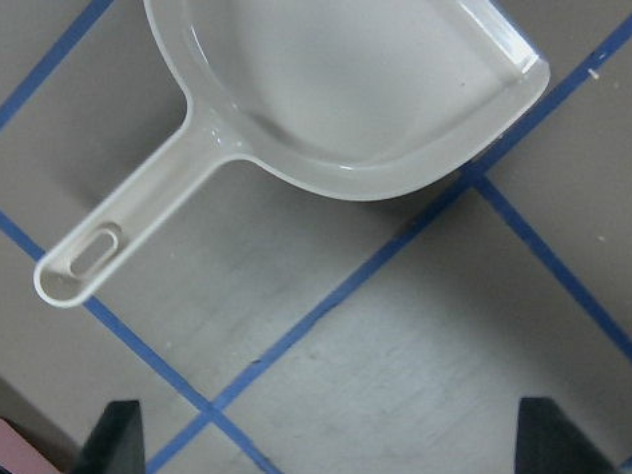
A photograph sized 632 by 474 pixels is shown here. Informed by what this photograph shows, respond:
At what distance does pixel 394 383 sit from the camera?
431mm

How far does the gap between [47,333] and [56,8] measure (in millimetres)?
210

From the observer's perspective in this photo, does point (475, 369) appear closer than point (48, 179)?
No

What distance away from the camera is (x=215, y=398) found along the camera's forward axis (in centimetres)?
42.9

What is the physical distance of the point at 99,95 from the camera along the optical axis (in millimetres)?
386

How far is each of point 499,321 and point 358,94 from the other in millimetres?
177

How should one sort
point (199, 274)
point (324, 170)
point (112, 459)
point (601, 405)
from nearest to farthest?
point (112, 459)
point (324, 170)
point (199, 274)
point (601, 405)

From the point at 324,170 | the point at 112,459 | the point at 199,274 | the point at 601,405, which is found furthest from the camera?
the point at 601,405

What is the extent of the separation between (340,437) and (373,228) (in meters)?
0.15

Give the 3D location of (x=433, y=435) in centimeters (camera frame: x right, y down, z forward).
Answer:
(8.2, 14.0, 44.0)

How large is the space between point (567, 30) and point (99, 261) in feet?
1.00

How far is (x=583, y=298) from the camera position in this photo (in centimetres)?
42.3

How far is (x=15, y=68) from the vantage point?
381 mm

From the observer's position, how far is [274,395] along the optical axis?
0.43m

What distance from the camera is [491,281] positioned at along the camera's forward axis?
0.42 metres

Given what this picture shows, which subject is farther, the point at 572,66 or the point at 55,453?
the point at 55,453

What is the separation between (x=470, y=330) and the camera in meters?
0.43

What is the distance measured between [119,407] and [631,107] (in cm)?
37.5

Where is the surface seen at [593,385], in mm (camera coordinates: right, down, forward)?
(191, 102, 437)

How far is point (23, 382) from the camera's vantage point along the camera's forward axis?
0.42 metres

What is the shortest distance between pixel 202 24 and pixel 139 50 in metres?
0.04

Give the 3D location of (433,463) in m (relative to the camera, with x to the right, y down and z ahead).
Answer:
(0.083, 0.162, 0.445)

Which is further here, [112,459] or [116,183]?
[116,183]
